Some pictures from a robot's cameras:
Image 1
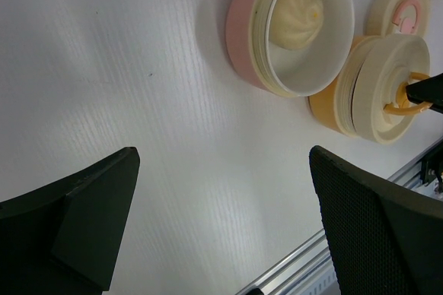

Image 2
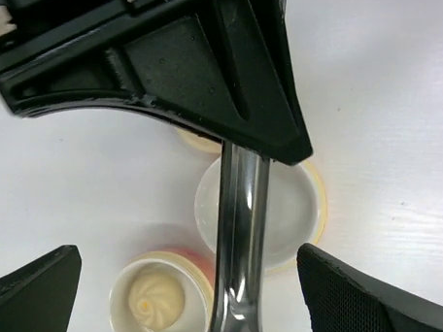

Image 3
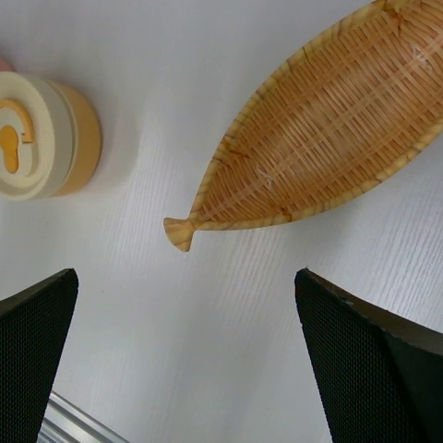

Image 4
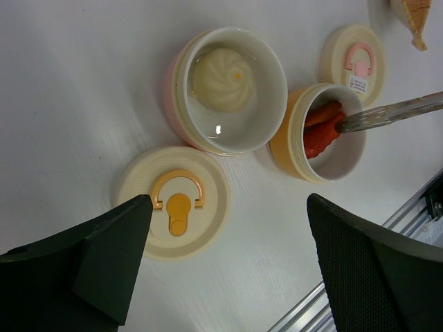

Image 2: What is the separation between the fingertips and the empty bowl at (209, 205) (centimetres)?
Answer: About 21.1 cm straight-line.
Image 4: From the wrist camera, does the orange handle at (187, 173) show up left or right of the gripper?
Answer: Left, that's it.
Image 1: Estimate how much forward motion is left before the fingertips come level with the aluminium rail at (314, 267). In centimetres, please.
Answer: Around 3.4 cm to go.
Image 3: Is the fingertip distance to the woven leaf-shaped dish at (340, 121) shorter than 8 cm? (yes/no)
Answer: No
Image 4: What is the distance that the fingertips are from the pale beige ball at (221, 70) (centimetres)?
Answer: roughly 13.4 cm
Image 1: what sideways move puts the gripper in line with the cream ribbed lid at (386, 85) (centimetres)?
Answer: About 16.5 cm to the right, I think.
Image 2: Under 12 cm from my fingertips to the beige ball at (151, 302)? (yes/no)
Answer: No
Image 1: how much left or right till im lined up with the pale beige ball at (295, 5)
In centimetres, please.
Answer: Close to 5.9 cm to the right.
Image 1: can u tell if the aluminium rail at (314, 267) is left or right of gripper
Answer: right
